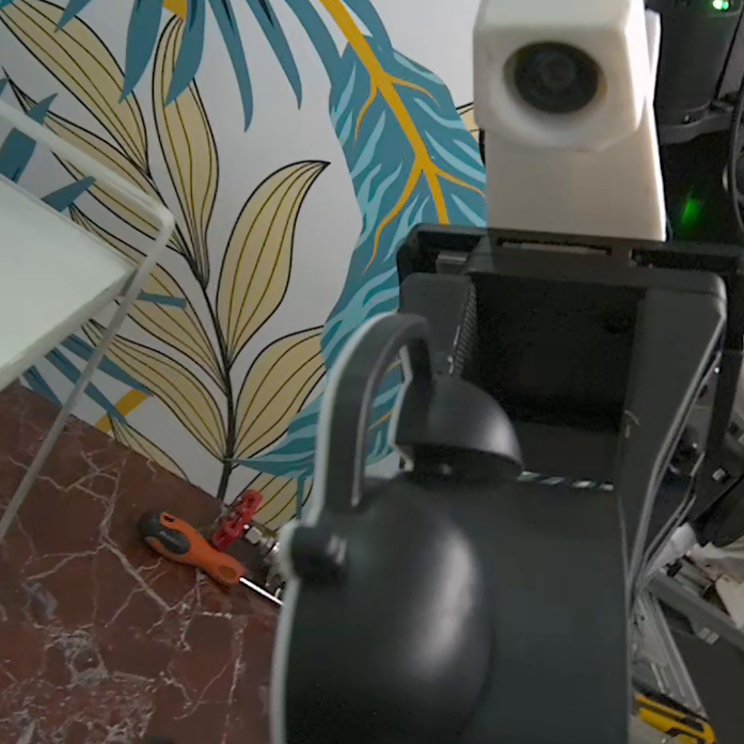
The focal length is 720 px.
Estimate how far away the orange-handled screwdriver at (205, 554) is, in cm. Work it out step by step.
True size ≈ 10.0 cm
Edges: (141, 522), (243, 573)
Size in pixels = √((243 - 141)² + (573 - 522)²) = 114 px
Depth = focal length × true size / size in pixels = 720 × 10.0 / 114 = 63.2 cm
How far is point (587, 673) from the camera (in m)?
0.093
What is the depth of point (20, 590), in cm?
53.4
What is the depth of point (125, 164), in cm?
68.3
